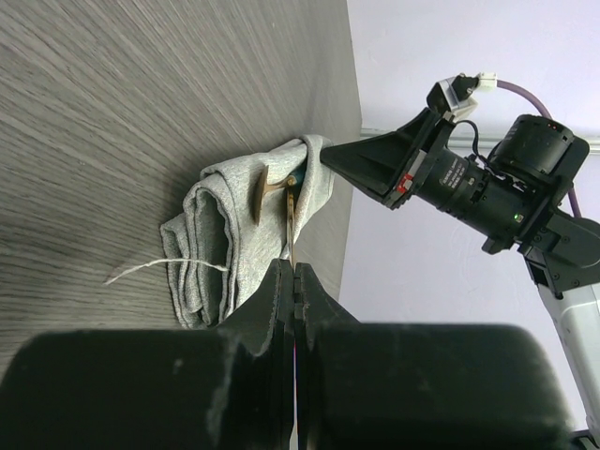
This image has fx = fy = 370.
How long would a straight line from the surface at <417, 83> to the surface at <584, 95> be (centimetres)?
30

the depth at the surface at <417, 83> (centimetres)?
73

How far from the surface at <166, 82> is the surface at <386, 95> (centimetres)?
69

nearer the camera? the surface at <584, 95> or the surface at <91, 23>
surface at <91, 23>

